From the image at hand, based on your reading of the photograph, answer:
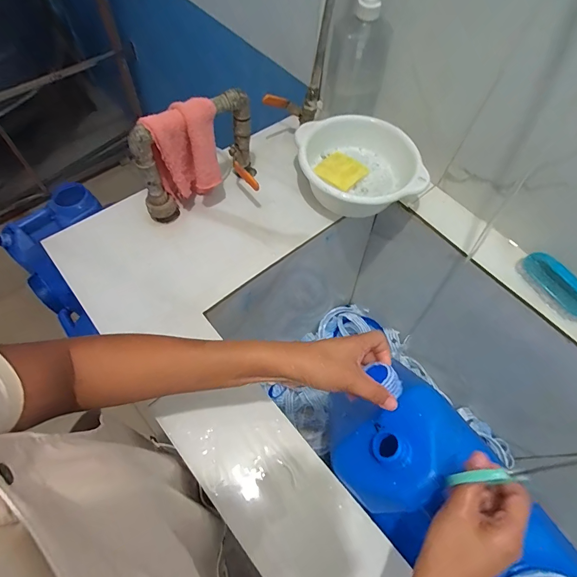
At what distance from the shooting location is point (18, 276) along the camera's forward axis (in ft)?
5.21

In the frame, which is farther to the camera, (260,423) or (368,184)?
(368,184)

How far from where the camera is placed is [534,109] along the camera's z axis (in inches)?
19.00

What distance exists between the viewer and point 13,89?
1.19 metres

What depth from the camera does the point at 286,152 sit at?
0.70 m

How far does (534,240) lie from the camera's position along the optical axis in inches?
22.57

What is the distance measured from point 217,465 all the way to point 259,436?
0.200ft

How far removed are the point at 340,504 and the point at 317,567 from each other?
0.222 feet

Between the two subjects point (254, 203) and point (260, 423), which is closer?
point (260, 423)

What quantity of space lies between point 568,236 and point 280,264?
44.0 cm

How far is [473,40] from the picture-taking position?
0.51m

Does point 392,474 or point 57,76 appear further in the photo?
point 57,76

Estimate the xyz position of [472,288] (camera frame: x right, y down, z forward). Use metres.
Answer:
(0.402, 0.001, 0.782)

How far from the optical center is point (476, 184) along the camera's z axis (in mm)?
613

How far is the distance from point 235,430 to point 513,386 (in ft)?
2.01

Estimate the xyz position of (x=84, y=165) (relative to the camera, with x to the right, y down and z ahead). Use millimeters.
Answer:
(-945, -572, 1656)

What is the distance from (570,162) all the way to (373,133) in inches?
11.90

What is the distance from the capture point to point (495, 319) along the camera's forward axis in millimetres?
766

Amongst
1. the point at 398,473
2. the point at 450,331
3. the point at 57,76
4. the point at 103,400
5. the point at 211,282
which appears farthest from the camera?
the point at 57,76

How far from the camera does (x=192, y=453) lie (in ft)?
1.46

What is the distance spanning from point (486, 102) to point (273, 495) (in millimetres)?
622

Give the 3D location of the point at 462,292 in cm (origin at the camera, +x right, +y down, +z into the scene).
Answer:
(38.9, 1.0, 80.0)

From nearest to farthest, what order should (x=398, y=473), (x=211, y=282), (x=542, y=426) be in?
(x=398, y=473)
(x=211, y=282)
(x=542, y=426)
